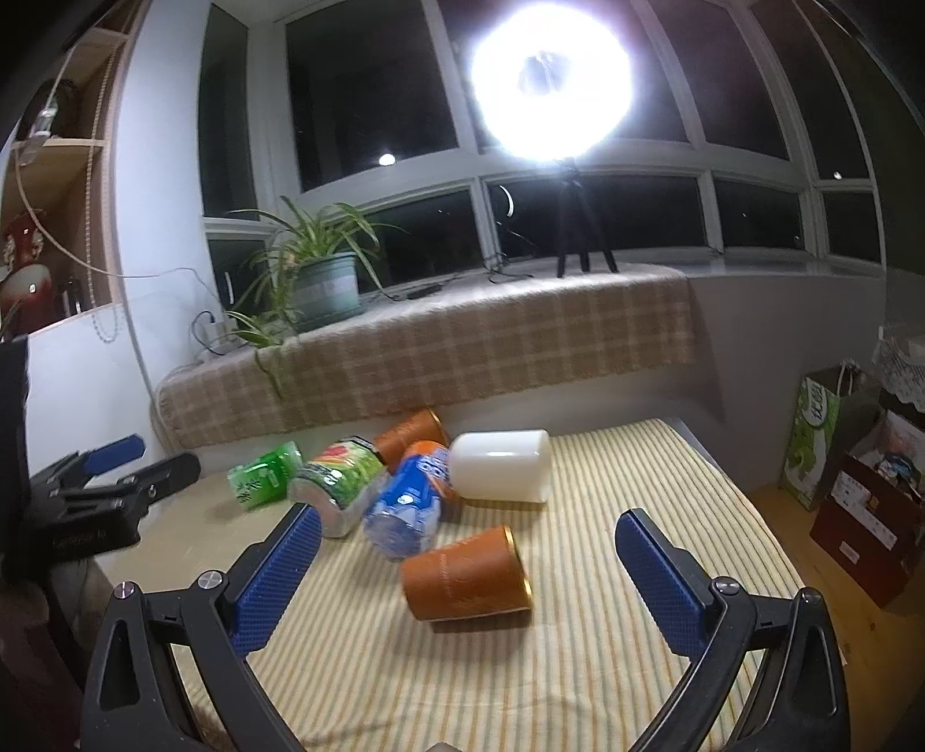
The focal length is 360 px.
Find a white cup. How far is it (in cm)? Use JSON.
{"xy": [501, 463], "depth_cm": 34.5}
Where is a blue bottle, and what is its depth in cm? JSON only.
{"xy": [407, 505], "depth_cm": 30.6}
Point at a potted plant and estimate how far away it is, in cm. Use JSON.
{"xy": [319, 289], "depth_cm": 56.1}
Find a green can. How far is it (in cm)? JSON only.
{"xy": [266, 475], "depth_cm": 43.4}
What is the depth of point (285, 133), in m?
0.931
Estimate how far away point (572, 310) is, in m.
0.440
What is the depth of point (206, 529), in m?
0.395
